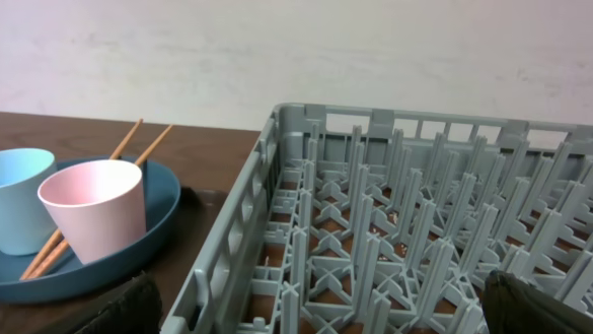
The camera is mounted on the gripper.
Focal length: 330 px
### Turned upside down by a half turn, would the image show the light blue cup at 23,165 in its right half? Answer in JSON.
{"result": "yes"}

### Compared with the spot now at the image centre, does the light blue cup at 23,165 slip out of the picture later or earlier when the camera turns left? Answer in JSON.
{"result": "later"}

